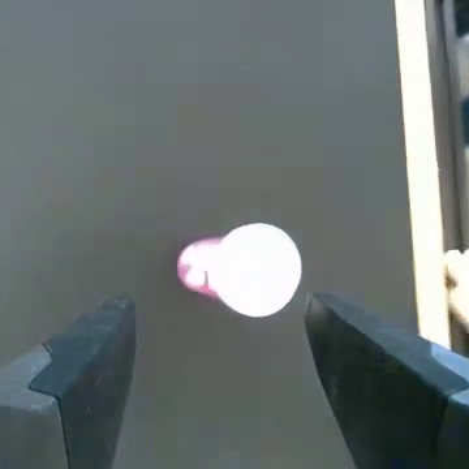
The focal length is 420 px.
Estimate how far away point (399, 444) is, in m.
0.07
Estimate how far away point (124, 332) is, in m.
0.09
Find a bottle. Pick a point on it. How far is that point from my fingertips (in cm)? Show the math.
Where the fingertips would meet: at (219, 312), depth ≈ 11.0 cm
Bottle: at (241, 271), depth ≈ 12.1 cm
Forward = object depth − fingertip depth = 12.1 − 11.0 = 1.1 cm
Right of the fingertips ≈ 0.7 cm
Down from the fingertips ≈ -1.0 cm
Total distance = √(forward² + right² + down²) = √(1.1² + 0.7² + (-1.0)²) = 1.6 cm
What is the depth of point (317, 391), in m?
0.19
